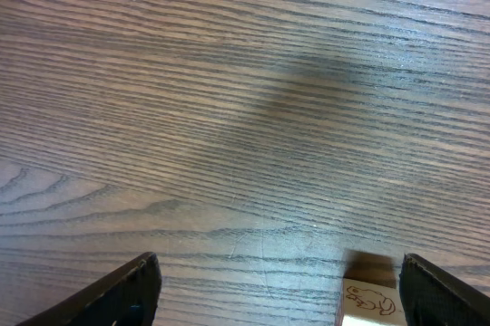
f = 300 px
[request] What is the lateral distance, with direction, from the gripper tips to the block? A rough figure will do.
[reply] It comes to 5 cm right.
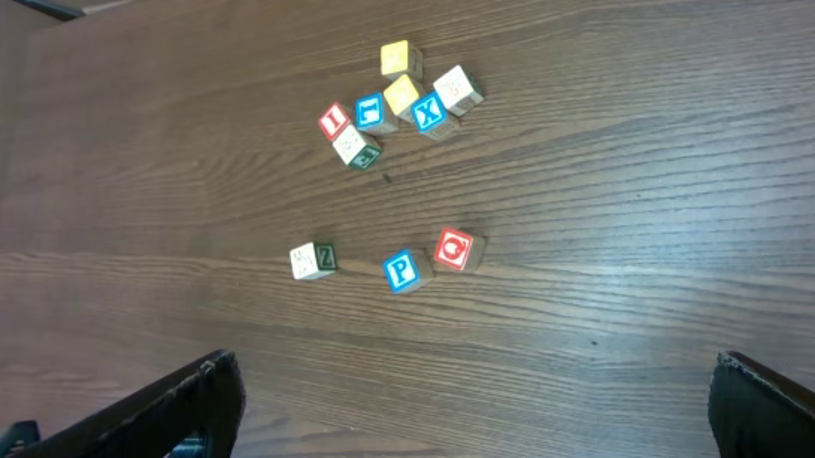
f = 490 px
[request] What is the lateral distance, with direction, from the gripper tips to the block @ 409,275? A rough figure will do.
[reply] It comes to 6 cm left.
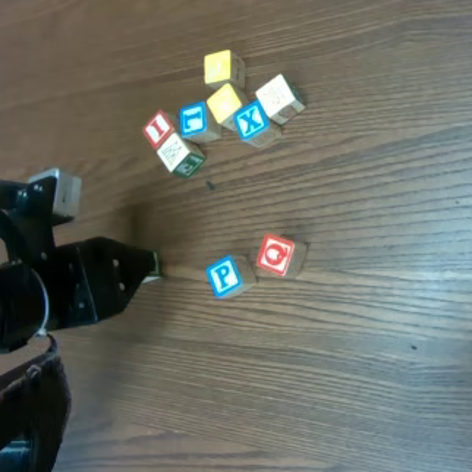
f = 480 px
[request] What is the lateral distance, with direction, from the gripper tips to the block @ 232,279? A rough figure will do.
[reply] It comes to 6 cm left.
